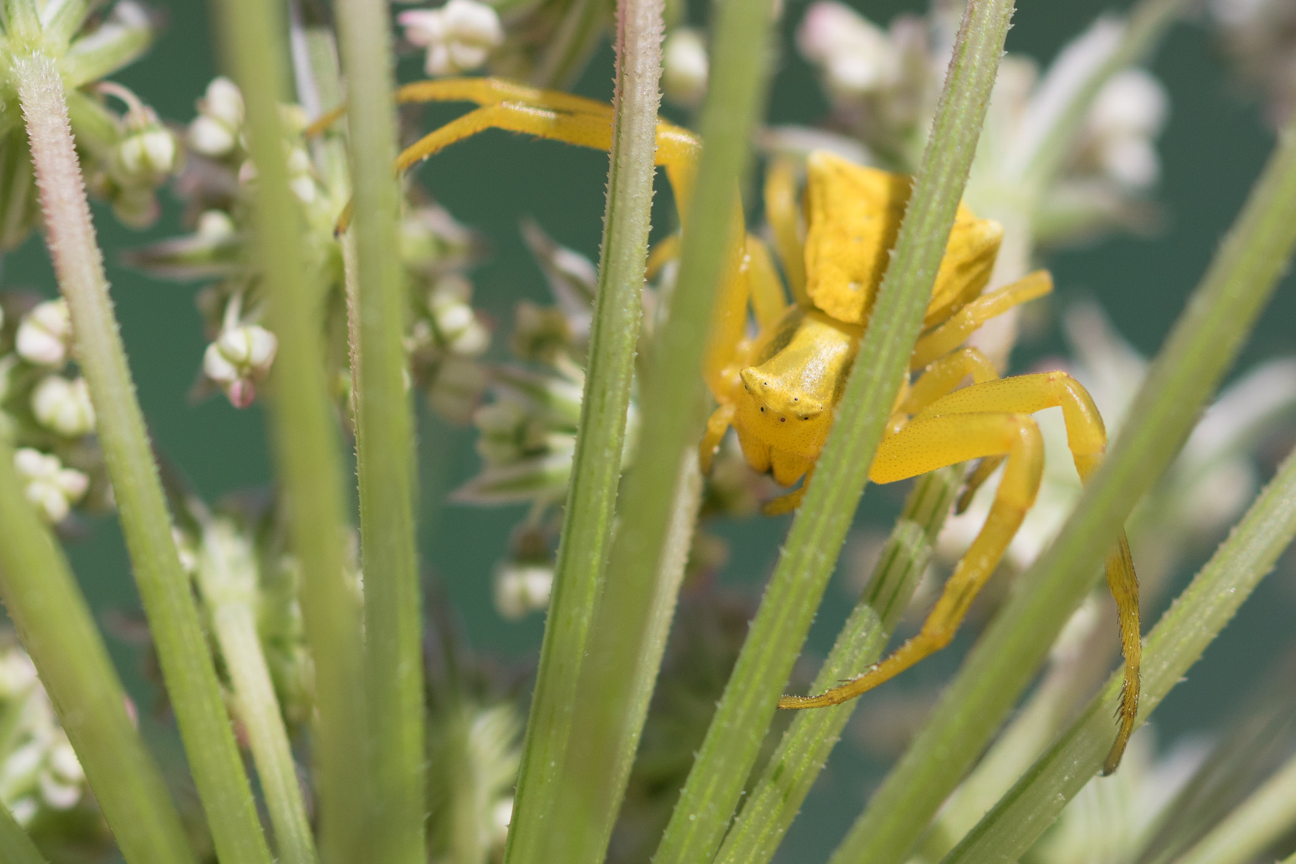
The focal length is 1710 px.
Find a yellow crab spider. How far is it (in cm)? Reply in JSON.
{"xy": [824, 350], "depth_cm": 4.3}
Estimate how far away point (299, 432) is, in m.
0.030
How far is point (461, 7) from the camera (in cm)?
4.3
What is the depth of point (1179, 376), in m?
0.031
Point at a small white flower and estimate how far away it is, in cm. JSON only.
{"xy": [685, 66], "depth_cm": 4.7}
